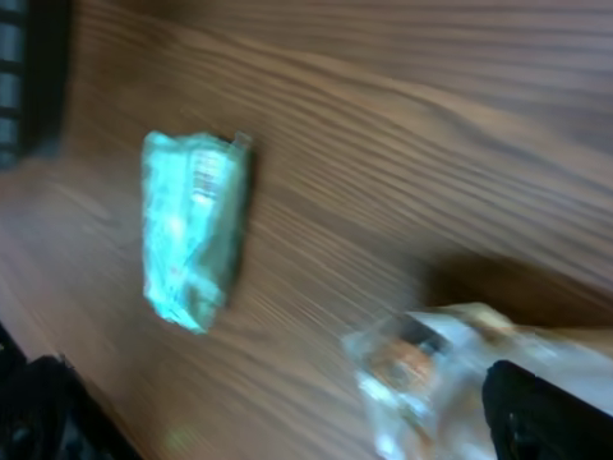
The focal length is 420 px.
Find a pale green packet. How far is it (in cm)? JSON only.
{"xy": [194, 165], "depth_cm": 23.5}
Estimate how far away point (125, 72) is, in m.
0.32
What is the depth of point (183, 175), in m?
0.24
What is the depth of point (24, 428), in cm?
7.9
